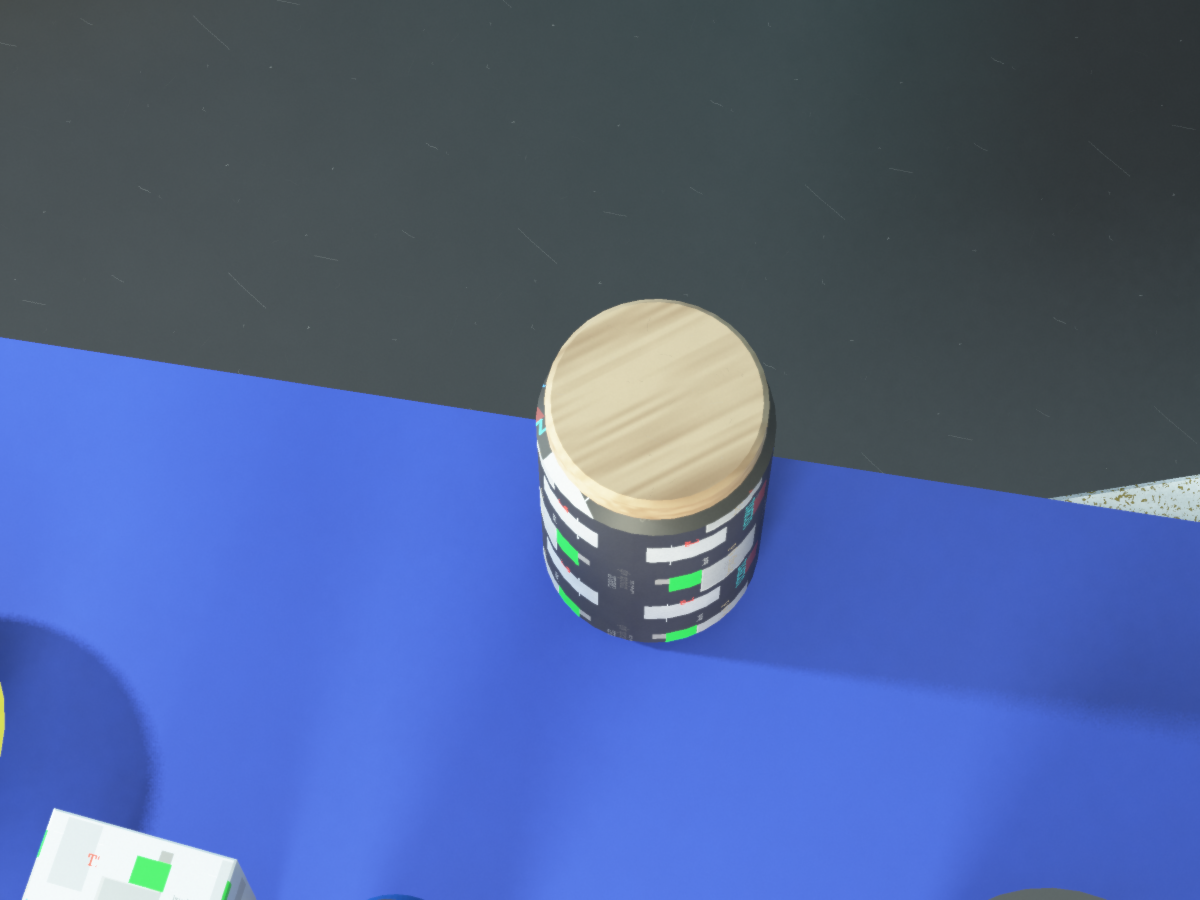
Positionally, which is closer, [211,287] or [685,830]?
[685,830]

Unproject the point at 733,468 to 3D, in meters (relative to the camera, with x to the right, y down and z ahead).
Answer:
(0.044, 0.006, 1.016)

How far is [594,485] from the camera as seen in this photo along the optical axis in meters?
1.015

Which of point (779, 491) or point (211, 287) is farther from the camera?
point (211, 287)

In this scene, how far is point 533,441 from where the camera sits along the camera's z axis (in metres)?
1.177

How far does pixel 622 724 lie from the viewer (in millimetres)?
1138

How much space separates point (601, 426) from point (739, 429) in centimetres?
4.6

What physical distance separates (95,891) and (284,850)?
0.128 m

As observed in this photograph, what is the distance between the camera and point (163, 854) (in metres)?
1.007

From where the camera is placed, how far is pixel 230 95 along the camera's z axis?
2.052 m

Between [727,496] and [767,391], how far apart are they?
1.47 inches

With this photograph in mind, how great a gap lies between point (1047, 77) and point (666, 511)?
3.632 ft

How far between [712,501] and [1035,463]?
0.968m

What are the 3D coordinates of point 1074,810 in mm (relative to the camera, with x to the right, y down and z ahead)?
(173, 131, 1126)

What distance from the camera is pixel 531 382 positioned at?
197.9 cm

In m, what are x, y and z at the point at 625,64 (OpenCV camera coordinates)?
(0.017, -0.256, 2.059)

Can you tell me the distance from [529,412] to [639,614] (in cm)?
86.6

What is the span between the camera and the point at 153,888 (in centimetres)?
100.4

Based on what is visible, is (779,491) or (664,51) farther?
(664,51)

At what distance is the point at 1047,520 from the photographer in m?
1.166

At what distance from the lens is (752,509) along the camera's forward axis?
105.6 cm
